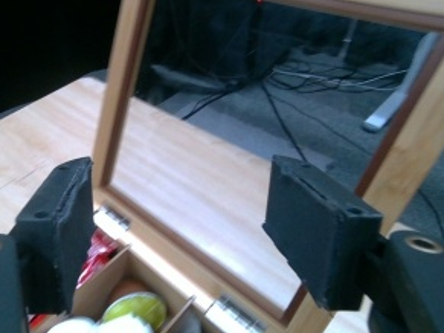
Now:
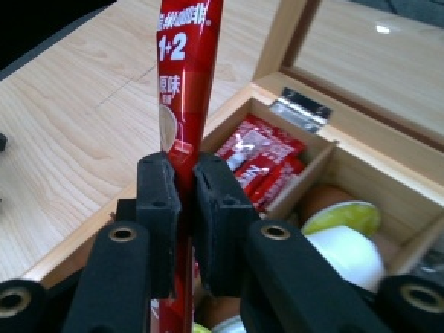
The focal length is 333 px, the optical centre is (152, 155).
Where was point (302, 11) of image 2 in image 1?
[107, 147]
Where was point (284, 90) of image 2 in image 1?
[104, 202]
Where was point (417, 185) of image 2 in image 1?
[175, 279]
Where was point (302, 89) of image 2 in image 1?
[115, 202]
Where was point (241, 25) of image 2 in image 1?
hidden
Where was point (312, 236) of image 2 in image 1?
[105, 323]
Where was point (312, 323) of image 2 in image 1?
on the gripper
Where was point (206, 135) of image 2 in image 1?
hidden
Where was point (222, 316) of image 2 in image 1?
out of view
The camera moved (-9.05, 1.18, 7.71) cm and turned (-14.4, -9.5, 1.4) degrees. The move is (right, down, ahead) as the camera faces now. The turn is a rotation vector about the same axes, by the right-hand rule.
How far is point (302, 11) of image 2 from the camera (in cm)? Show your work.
Match in image 1: (107, 147)
Lens distortion: small
With the camera's turn undone = (107, 147) rotated by (14.4, 9.5, -1.4) degrees = (161, 62)
Parallax in x = 161 - 302 = -141 px
Pixels from centre = 161 - 152 = 9 px
Depth = (focal length · move right - pixels from centre · move ahead) / parallax = (333 · (-9.05) - 9 · 7.71) / (-141) = (-3013.65 - 69.39) / (-141) = -3083.04 / (-141) = 21.9 cm
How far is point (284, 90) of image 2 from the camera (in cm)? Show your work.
Match in image 1: (104, 202)
Lens distortion: small
With the camera's turn undone = (104, 202) rotated by (14.4, 9.5, -1.4) degrees = (160, 118)
Parallax in x = 160 - 284 = -124 px
Pixels from centre = 160 - 152 = 8 px
Depth = (focal length · move right - pixels from centre · move ahead) / parallax = (333 · (-9.05) - 8 · 7.71) / (-124) = (-3013.65 - 61.68) / (-124) = -3075.33 / (-124) = 24.8 cm
